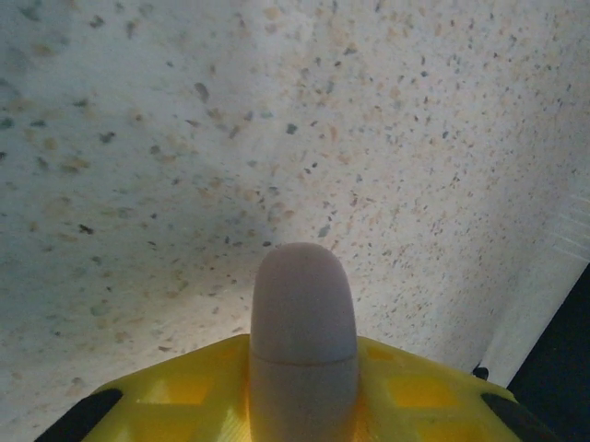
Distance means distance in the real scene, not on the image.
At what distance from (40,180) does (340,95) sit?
71 millimetres

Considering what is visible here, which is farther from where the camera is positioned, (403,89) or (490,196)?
(490,196)

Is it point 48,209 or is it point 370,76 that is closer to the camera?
point 48,209

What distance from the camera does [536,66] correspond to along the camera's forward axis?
0.157 m

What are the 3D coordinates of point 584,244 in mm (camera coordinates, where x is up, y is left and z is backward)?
(-31, -374, -457)

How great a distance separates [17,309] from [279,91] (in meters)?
0.071

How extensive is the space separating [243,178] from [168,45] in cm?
3.4

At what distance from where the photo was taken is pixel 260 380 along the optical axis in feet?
0.214

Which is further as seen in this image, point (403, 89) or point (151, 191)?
point (403, 89)

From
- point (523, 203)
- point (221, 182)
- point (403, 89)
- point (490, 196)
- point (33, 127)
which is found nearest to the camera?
point (33, 127)

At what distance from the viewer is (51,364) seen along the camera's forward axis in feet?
0.260

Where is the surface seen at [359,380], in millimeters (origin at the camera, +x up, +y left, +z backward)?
(-31, -13, -69)

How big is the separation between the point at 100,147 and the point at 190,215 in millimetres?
25

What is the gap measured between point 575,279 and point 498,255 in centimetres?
43.0

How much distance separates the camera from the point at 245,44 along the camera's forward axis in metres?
0.074

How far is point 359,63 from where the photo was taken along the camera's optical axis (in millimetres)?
95

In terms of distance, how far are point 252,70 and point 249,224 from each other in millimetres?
39

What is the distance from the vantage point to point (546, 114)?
0.618 ft

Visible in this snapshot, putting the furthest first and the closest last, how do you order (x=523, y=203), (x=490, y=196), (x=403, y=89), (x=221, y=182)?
(x=523, y=203) → (x=490, y=196) → (x=403, y=89) → (x=221, y=182)

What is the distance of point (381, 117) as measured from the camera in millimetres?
110

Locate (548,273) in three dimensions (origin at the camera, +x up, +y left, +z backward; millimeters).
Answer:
(-59, -283, -395)

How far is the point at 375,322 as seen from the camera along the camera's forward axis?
17.3 cm

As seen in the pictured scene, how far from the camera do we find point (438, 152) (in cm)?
13.9
